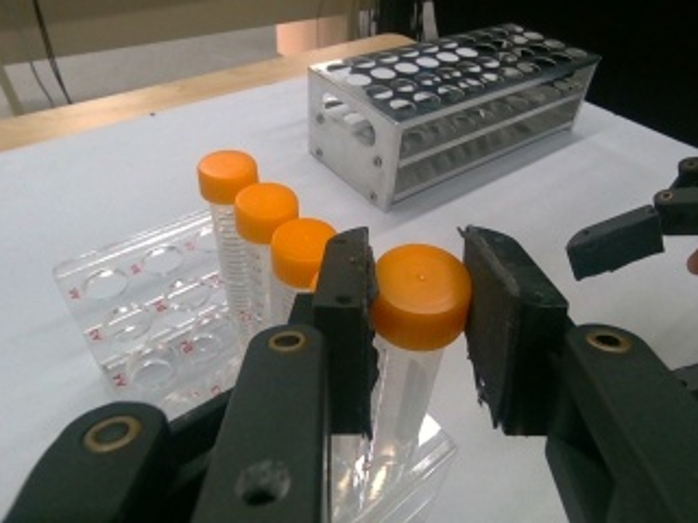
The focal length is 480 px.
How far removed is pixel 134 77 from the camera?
2114 millimetres

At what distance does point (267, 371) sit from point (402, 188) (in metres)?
0.295

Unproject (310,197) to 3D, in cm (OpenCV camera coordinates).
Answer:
(-2.9, -4.9, 36.1)

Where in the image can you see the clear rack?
(142, 317)

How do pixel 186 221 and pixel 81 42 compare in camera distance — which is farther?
pixel 81 42

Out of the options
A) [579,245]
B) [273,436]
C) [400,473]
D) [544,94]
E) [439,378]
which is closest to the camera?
[273,436]

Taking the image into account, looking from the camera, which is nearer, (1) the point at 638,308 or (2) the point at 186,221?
(2) the point at 186,221

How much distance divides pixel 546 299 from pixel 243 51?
102.92 inches

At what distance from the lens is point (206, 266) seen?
0.205 metres

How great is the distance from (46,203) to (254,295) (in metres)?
0.240

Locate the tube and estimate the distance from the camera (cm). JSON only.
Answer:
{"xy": [411, 325], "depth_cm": 9.4}

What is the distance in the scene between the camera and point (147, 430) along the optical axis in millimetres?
60

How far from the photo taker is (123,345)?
0.572ft

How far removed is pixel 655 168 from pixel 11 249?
1.658 ft

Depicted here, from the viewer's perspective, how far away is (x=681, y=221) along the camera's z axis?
19.1 centimetres

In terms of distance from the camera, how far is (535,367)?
0.079 m

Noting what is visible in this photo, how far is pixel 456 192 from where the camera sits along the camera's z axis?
37.4 centimetres

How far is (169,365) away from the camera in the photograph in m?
0.170

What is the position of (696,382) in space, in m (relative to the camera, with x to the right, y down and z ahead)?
(0.108, 0.038, 0.141)
